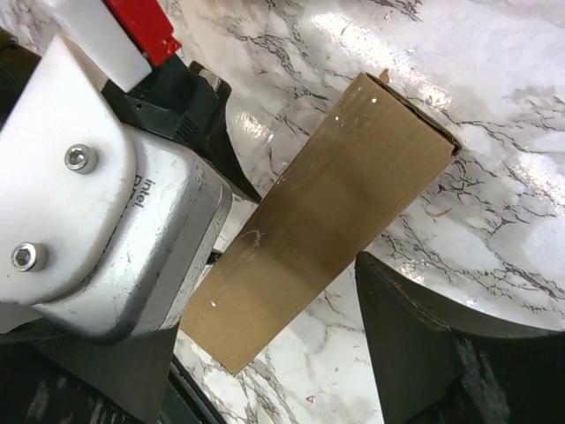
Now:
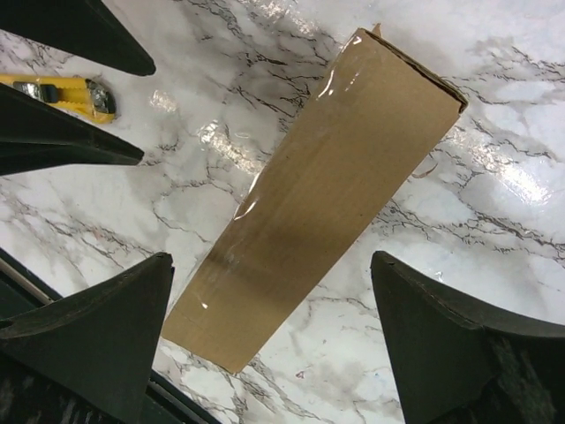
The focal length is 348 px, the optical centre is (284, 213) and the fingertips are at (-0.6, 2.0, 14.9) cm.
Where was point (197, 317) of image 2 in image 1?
[205, 313]
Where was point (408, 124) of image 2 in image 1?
[402, 161]
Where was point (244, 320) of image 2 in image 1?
[245, 323]
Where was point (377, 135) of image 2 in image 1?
[372, 168]
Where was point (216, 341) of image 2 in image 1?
[220, 338]
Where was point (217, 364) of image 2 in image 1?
[220, 362]
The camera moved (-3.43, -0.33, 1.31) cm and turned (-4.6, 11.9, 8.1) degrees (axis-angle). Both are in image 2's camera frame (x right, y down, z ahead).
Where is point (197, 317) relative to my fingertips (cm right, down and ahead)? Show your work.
Match in image 1: (205, 313)
Lens distortion: small
With the camera's turn undone = (205, 313) rotated by (4.6, -11.9, -8.1) degrees = (141, 305)
Shift in x = 141 − 197 = -56 px
Pixels from centre = 141 − 284 = -143 px
Depth = (focal length × move right − pixels from centre × move ahead) ÷ shift = (348 × (-3.43) − (-143) × 1.31) ÷ (-56) = (-1193.64 − (-187.33)) ÷ (-56) = -1006.31 ÷ (-56) = 18.0 cm
Right of the camera = (x − centre x) × depth ÷ focal length = (197 − 284) × 18.0 ÷ 348 = -4.5 cm
Down from the camera = (y − centre y) × depth ÷ focal length = (317 − 213) × 18.0 ÷ 348 = 5.4 cm
From the fingertips = (right, down, depth) − fingertips = (-4.5, 5.4, 18.0) − (-0.6, 2.0, 14.9) = (-3.9, 3.4, 3.1) cm
Between the fingers? no
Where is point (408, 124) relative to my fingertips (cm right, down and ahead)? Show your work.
Match in image 1: (402, 161)
Lens distortion: small
With the camera's turn undone = (402, 161) rotated by (4.6, -11.9, -8.1) degrees = (317, 124)
Shift in x = 317 − 408 = -91 px
Pixels from centre = 317 − 284 = 33 px
Depth = (focal length × move right − pixels from centre × move ahead) ÷ shift = (348 × (-3.43) − 33 × 1.31) ÷ (-91) = (-1193.64 − 43.23) ÷ (-91) = -1236.87 ÷ (-91) = 13.6 cm
Right of the camera = (x − centre x) × depth ÷ focal length = (408 − 284) × 13.6 ÷ 348 = 4.8 cm
Down from the camera = (y − centre y) × depth ÷ focal length = (124 − 213) × 13.6 ÷ 348 = -3.5 cm
From the fingertips = (right, down, depth) − fingertips = (4.8, -3.5, 13.6) − (-0.6, 2.0, 14.9) = (5.4, -5.5, -1.3) cm
Between the fingers? no
